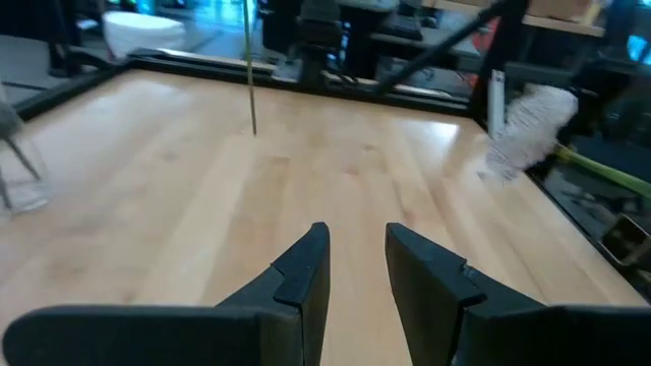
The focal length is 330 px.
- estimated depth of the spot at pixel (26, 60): 2839 mm
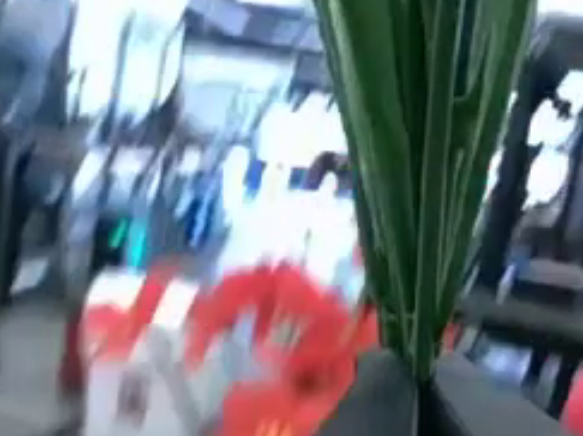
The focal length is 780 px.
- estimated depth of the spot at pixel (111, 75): 4026 mm
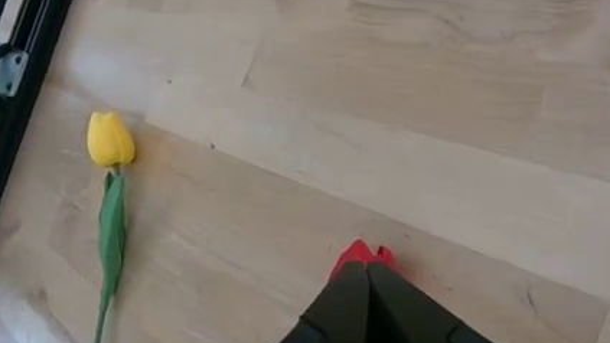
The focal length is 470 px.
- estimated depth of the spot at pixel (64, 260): 419 mm
